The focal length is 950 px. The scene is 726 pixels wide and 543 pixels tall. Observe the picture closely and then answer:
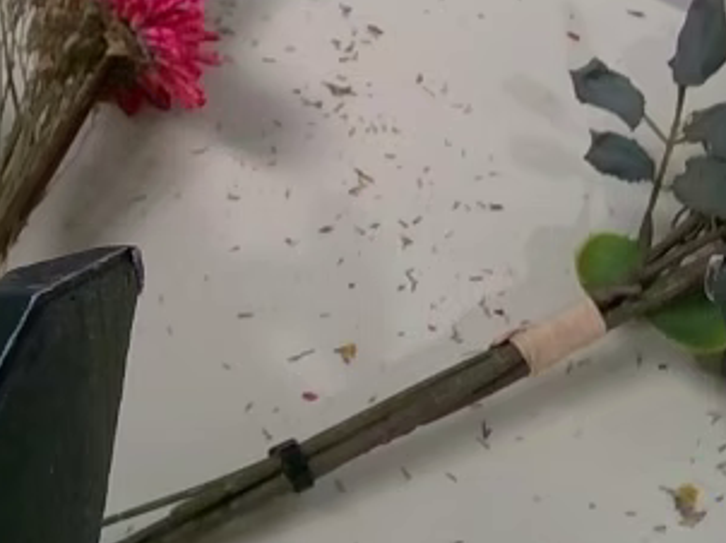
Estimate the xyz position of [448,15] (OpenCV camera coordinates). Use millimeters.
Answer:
(33, -99, 361)

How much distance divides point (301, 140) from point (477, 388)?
0.106 m

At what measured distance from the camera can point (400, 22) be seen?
0.355 metres

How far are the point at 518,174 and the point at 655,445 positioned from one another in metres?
0.100

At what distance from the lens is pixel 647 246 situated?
0.296 meters

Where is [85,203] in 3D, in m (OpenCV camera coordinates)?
(-0.085, -0.021, 0.288)

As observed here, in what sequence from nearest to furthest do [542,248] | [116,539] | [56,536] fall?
[56,536] < [116,539] < [542,248]

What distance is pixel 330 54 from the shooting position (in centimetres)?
34.1

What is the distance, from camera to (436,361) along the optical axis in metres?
0.273

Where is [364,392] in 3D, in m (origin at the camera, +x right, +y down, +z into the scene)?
(0.000, 0.033, 0.264)

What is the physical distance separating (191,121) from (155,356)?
0.293ft

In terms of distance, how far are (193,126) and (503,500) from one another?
0.154m

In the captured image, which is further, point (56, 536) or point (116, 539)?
point (116, 539)

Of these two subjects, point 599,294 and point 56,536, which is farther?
point 599,294

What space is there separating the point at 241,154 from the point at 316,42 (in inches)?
2.46

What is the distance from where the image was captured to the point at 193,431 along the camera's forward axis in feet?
0.825

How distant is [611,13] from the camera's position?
14.69 inches

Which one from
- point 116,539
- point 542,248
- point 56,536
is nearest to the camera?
point 56,536

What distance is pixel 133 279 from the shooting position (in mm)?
106

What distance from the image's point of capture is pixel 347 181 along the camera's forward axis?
30.8 cm

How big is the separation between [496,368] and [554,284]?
45 mm

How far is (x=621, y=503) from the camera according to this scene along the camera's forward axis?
0.836ft
